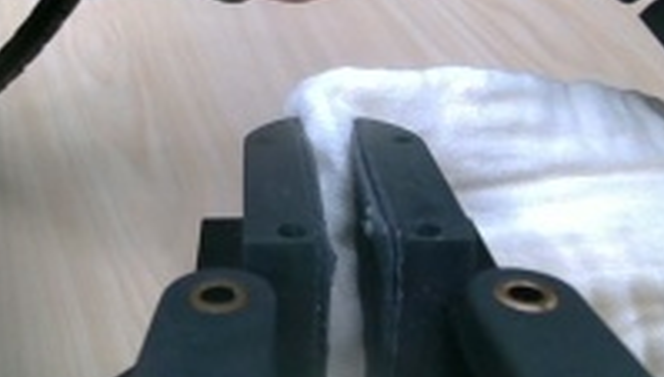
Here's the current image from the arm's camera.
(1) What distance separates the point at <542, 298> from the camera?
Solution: Along the camera's viewing axis, the point at <542, 298> is 70 mm out.
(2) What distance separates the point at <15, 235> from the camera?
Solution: Along the camera's viewing axis, the point at <15, 235> is 270 mm out.
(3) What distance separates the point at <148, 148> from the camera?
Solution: Along the camera's viewing axis, the point at <148, 148> is 293 mm out.
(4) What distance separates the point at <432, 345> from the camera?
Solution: Along the camera's viewing axis, the point at <432, 345> is 76 mm out.
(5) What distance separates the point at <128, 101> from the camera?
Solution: Along the camera's viewing axis, the point at <128, 101> is 313 mm out.
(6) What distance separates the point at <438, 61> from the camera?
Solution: Along the camera's viewing axis, the point at <438, 61> is 309 mm out.
